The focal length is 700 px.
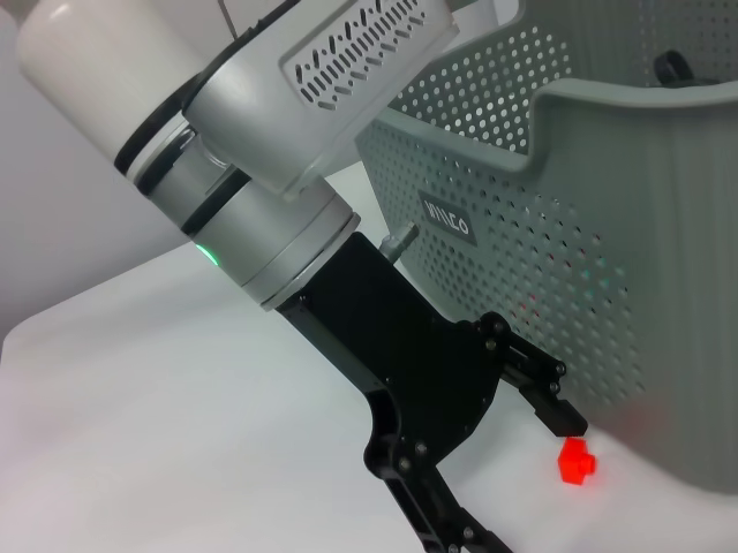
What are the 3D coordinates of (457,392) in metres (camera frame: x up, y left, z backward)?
(-0.043, -0.031, -0.265)

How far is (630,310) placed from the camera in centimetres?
26.9

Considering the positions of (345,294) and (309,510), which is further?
(309,510)

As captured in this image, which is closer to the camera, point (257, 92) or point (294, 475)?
point (257, 92)

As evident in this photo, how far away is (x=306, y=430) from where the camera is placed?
42.5 cm

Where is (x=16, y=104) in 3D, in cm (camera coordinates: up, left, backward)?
(15.9, 32.4, -63.5)

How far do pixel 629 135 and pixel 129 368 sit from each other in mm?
448

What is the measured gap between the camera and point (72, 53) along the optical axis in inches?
8.91

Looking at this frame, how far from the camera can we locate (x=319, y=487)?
15.07 inches

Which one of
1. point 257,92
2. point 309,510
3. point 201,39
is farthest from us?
point 201,39

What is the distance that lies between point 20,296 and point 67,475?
0.31 metres

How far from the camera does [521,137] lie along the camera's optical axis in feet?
1.87

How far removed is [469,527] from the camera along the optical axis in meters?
0.26

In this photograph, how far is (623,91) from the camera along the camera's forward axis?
20.9 centimetres

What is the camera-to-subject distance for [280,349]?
504 millimetres

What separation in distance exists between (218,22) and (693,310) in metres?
0.56

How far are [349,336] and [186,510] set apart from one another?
213 mm

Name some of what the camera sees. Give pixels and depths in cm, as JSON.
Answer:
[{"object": "small red block", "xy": [574, 460], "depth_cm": 32.8}, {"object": "grey-green storage bin", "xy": [506, 151], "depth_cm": 28.4}]
